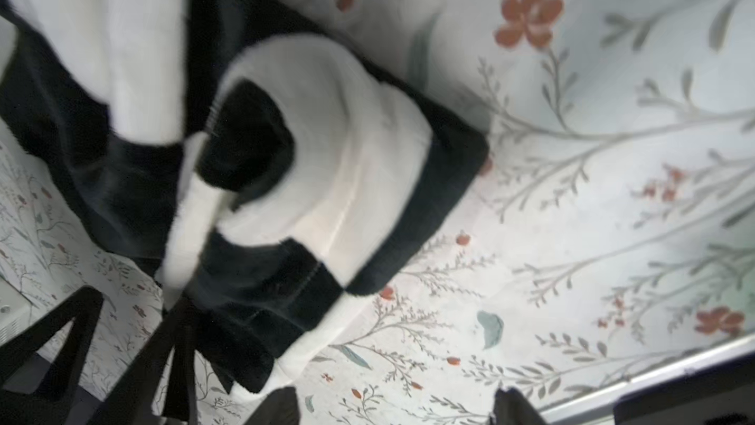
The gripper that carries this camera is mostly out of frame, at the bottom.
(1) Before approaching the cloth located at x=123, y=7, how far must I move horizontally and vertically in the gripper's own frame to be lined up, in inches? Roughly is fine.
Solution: The alignment correction needed for the cloth located at x=123, y=7 in the gripper's frame is 4 in left and 4 in up.
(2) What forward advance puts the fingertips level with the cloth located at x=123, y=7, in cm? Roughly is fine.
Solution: The along-axis distance from the fingertips to the cloth located at x=123, y=7 works out to 8 cm.
